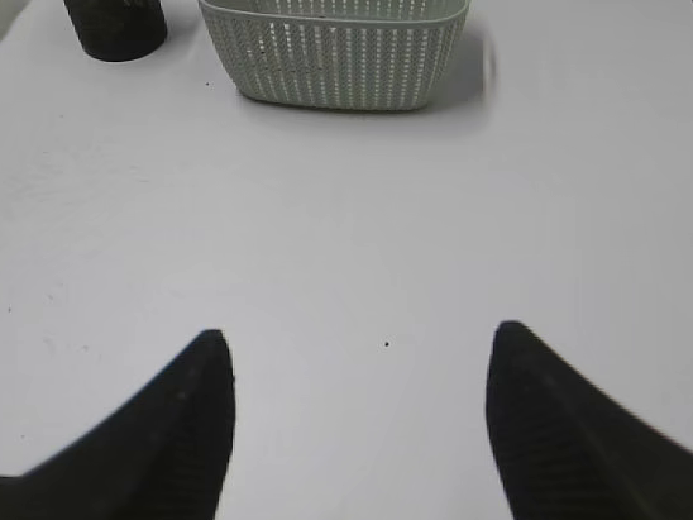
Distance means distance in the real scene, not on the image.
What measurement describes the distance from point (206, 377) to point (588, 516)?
5.9 centimetres

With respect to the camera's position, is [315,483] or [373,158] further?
[373,158]

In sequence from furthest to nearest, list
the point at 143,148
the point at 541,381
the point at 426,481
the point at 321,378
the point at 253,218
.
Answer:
the point at 143,148 → the point at 253,218 → the point at 321,378 → the point at 426,481 → the point at 541,381

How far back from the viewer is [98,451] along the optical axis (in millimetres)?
79

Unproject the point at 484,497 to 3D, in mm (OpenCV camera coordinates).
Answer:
(71, 121, 321)

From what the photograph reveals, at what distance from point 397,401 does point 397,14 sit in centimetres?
37.5

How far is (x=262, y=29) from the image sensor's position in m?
0.444

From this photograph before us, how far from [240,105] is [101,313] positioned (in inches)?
8.28

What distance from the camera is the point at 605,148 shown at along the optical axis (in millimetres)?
470

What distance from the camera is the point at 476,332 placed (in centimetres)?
37.8

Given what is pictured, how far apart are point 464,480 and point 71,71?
1.533 feet

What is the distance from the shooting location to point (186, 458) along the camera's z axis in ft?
0.305

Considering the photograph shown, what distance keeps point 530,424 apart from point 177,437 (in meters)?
0.053

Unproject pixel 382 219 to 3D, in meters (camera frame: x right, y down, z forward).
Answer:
(0.025, -0.029, 0.435)

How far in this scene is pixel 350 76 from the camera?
0.469m

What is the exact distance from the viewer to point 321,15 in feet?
1.904

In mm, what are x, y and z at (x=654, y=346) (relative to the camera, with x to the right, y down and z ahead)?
(184, 51, 368)

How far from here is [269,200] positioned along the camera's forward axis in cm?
45.0

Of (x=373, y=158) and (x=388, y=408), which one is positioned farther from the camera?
(x=373, y=158)

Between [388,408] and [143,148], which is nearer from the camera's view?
[388,408]

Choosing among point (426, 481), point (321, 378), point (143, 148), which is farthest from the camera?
point (143, 148)

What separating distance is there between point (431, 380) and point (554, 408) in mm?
277

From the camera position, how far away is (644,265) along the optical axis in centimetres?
40.4
